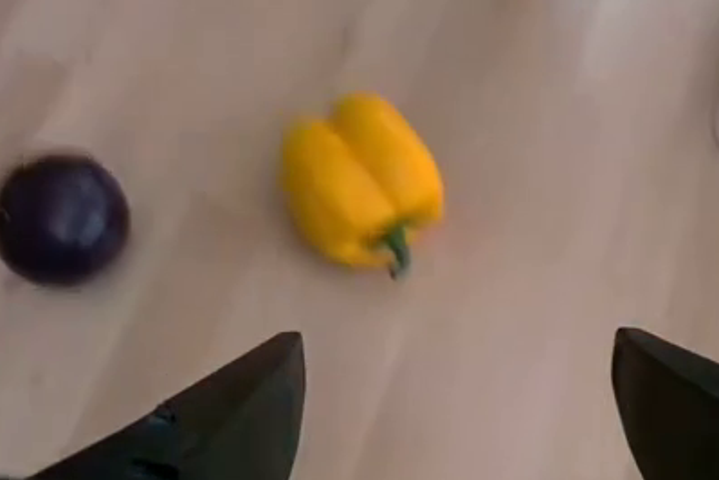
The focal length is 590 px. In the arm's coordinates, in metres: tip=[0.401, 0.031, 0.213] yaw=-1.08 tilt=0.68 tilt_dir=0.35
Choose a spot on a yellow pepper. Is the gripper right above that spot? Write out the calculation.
Yellow pepper: at (364, 179)
Spot straight below the gripper: (368, 428)
Offset right in the picture: about -0.009 m
Offset up in the picture: about 0.108 m
Picture right, in the arm's axes = (cos(yaw), sin(yaw)) = (cos(-1.08), sin(-1.08)) = (0.471, -0.882)
Picture up, in the arm's axes = (-sin(yaw), cos(yaw)) = (0.882, 0.471)
Move = offset right * picture right + offset up * picture up = -0.009 * (0.471, -0.882) + 0.108 * (0.882, 0.471) = (0.091, 0.059) m
Goal = tip + move = (0.401, 0.031) + (0.091, 0.059) = (0.492, 0.090) m
Length of the move = sqrt(0.091^2 + 0.059^2) = 0.108 m
Lined up (within 0.02 m)? 0.108 >= 0.02, so no
